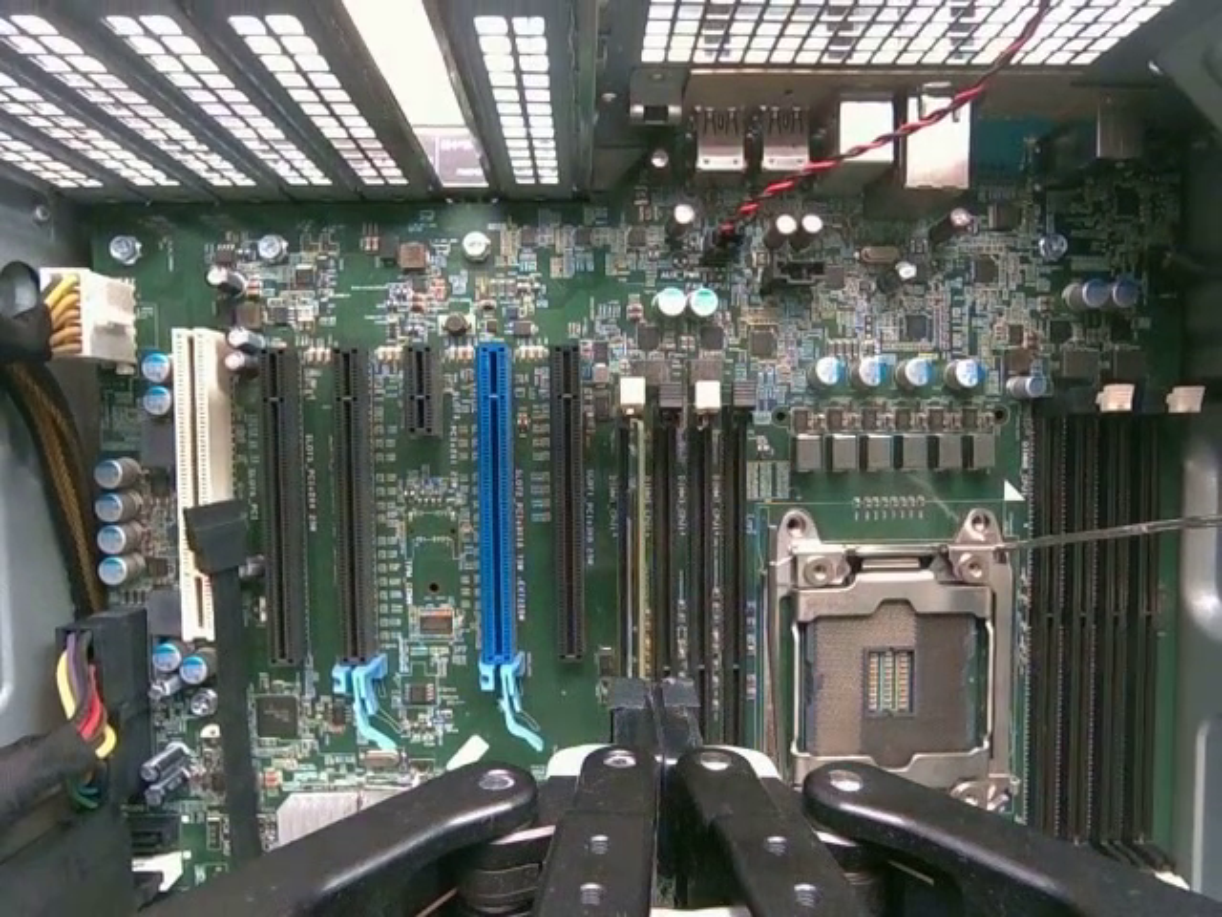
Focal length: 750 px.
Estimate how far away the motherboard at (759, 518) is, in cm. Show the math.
Actual span ≈ 31.5 cm
Edge pixels: (114, 548), (1173, 500)
Span in pixels = √((1173 - 114)² + (548 - 500)²) = 1060 px
Distance = focal length · actual span / span in pixels = 750 · 31.5 / 1060 = 22.3 cm
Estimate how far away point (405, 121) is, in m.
0.166
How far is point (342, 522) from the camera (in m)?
0.215
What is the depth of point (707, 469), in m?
0.221
